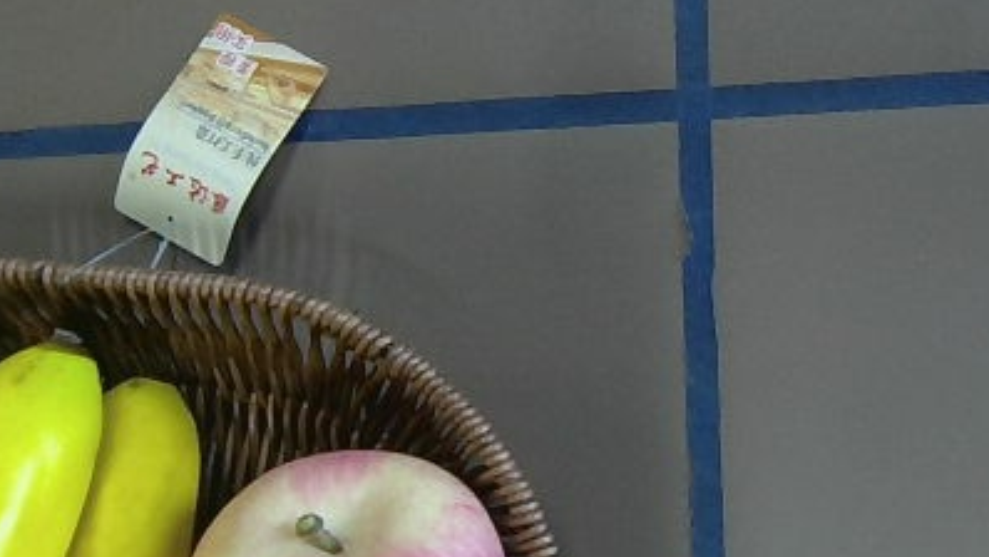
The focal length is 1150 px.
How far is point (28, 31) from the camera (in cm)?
38.1
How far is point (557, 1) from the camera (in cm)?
35.8
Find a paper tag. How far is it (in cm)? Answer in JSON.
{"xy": [202, 145], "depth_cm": 36.1}
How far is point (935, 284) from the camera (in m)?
0.341
